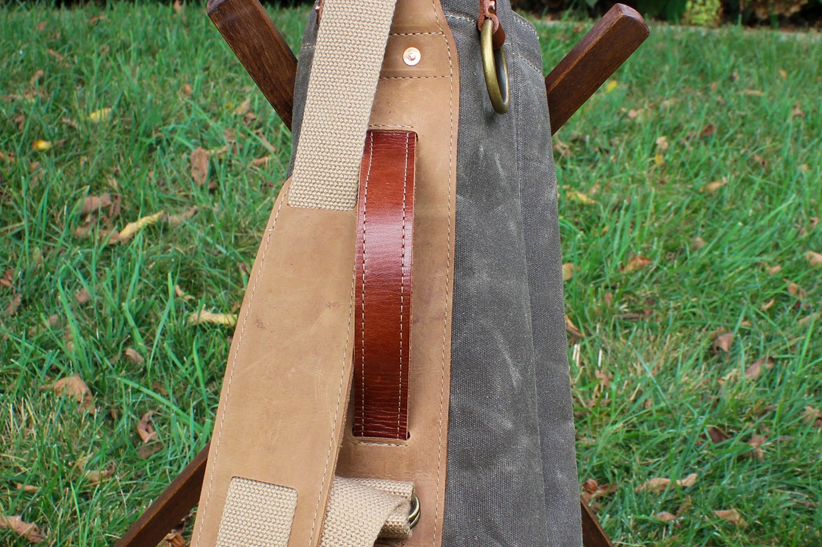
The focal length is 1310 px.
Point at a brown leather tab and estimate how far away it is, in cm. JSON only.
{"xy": [384, 286], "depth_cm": 72.3}
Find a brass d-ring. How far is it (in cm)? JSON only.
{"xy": [494, 69], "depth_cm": 80.7}
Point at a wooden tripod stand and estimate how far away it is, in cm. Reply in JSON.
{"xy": [184, 488], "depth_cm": 95.8}
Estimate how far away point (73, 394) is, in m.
1.384
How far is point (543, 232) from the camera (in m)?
0.898
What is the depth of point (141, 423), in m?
1.385
